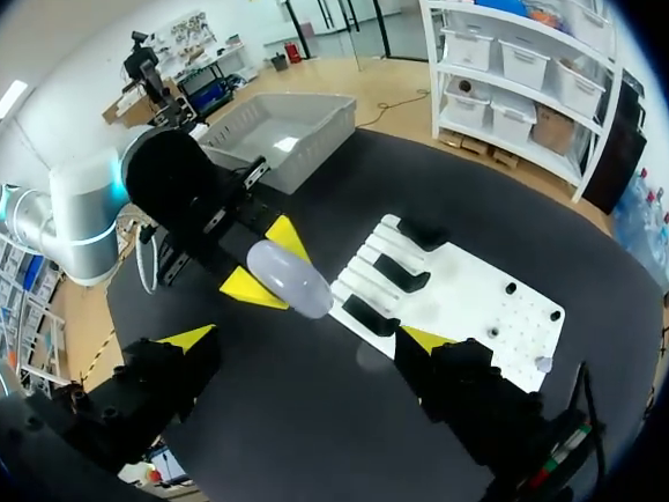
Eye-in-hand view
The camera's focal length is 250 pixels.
1. How distant is the point at 461,288 from the black stands at 372,316?
112 millimeters
2. So how far away from us is the point at 302,65 in this picture?
3046 millimeters
3. What's the depth to the black stands at 372,316?
247 millimeters
4. Quick one: depth of the point at 461,288?
257 millimeters
5. please estimate depth for the point at 238,120
543 millimeters
6. The point at 455,58 vs the point at 168,135: how much deeper into the scene is the first?
808 millimeters
7. Depth of the point at 339,155 from the viewer?
435 millimeters
8. Kindly provide the distance between the point at 302,65 and the point at 177,60.
1995 millimeters
